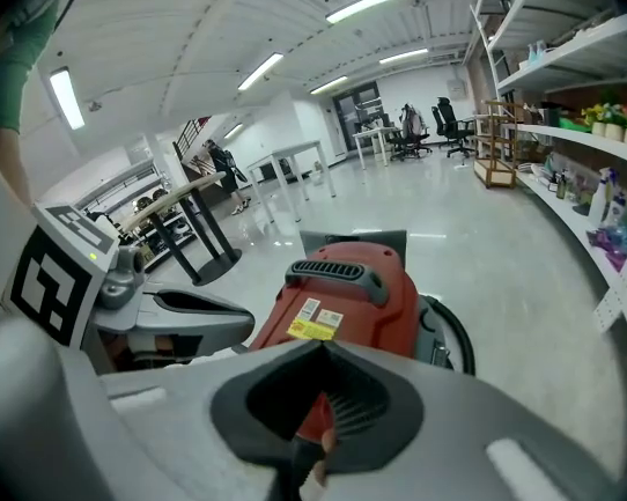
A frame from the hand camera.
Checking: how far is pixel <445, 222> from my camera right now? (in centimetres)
~95.9 cm

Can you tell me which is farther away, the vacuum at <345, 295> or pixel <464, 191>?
pixel <464, 191>

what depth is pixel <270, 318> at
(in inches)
~8.8 in

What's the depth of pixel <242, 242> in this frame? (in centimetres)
~194.4 cm

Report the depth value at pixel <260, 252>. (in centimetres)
~151.3 cm

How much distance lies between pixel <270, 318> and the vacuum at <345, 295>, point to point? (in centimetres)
~10.7 cm

